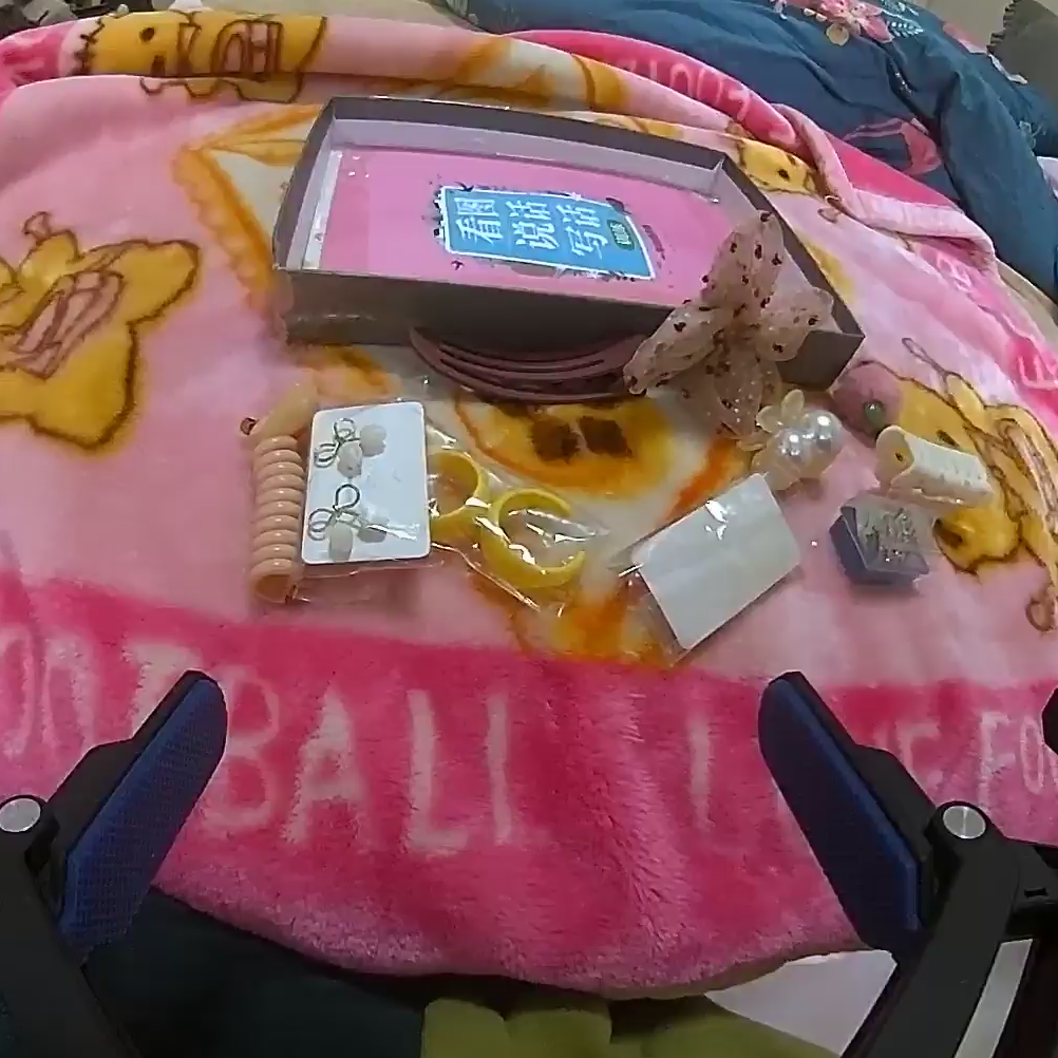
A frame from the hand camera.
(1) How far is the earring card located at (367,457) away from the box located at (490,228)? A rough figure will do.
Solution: 20 cm.
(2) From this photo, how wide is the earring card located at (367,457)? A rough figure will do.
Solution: 4 cm.
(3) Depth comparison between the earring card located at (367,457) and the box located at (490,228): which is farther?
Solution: The box.
